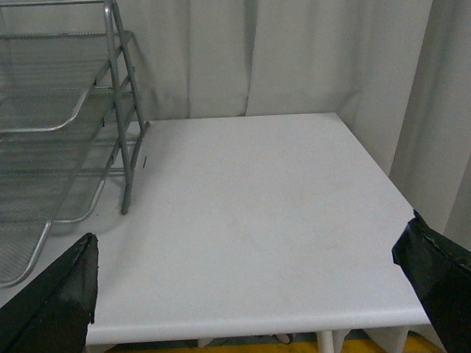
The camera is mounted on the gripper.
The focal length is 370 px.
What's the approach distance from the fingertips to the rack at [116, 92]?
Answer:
~413 mm
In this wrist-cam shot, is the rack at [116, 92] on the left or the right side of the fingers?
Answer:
Left
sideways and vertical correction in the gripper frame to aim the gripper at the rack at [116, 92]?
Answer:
133 mm left / 117 mm down
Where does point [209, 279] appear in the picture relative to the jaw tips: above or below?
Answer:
Below
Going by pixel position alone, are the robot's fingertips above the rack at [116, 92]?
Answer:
No
